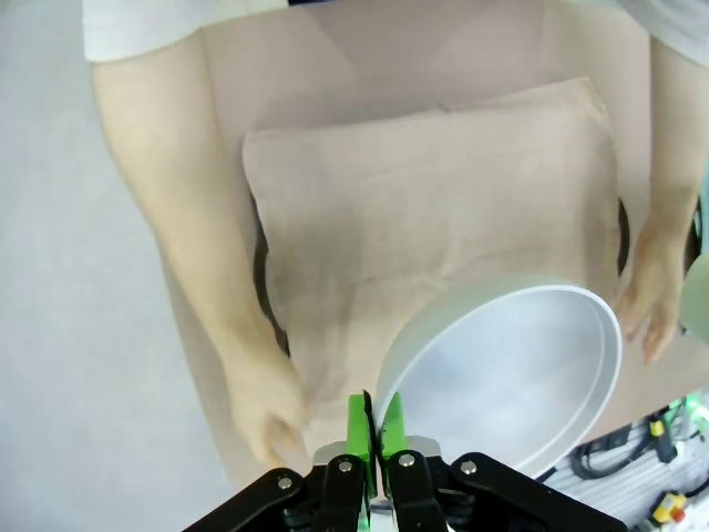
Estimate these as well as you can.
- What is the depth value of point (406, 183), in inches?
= 15.9
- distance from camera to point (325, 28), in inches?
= 14.5
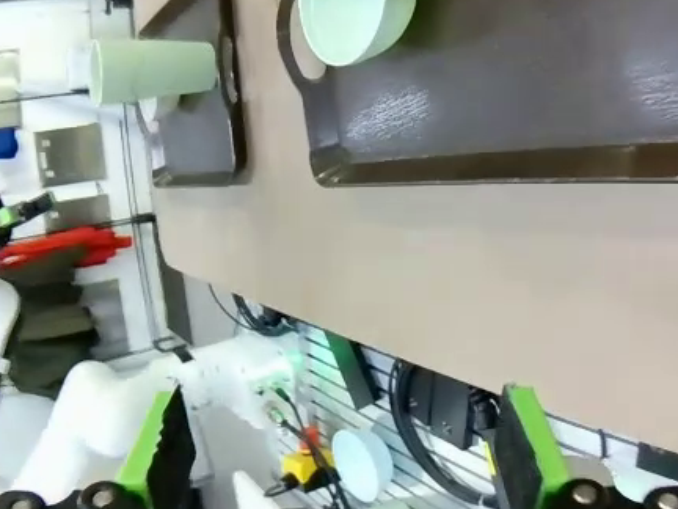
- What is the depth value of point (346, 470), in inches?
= 32.6
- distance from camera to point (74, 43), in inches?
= 146.5
